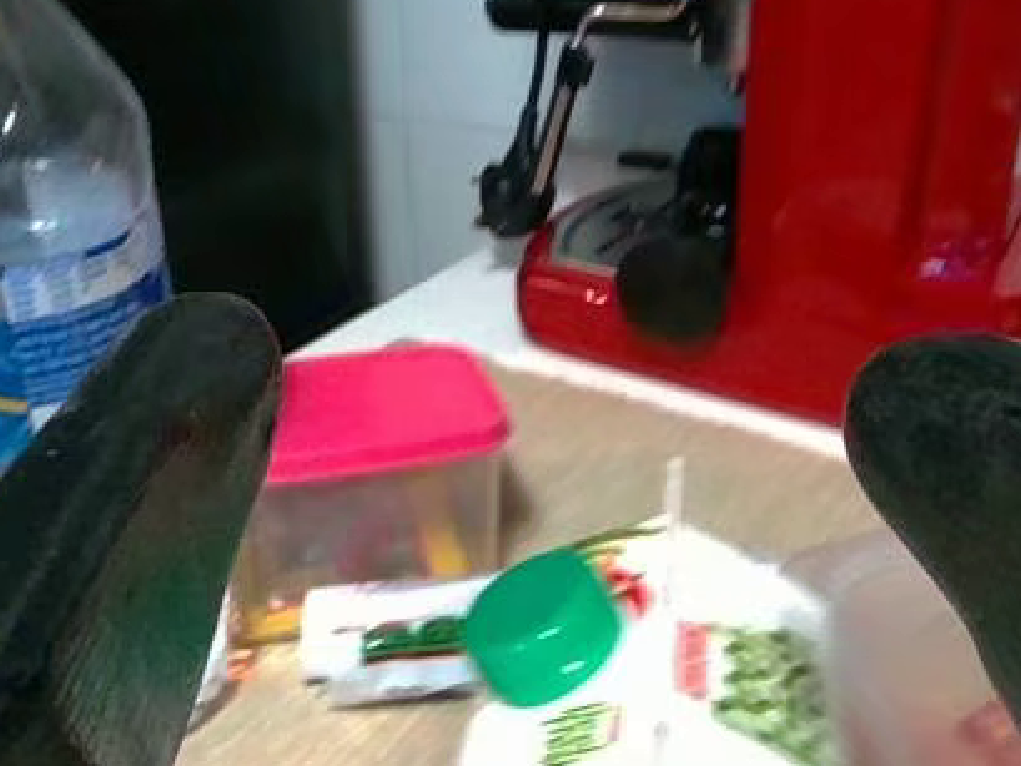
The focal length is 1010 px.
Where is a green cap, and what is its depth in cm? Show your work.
Location: (542, 627)
Edge pixels: (477, 665), (608, 592)
Apparent span = √((608 − 477)² + (665 − 592)²) = 150 px
Physical span ≈ 2.7 cm
Distance from the camera = focal length × physical span / apparent span = 1010 × 2.7 / 150 = 18.2 cm
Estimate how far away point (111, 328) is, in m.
0.209
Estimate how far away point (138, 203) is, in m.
0.212
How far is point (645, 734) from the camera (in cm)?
16.4
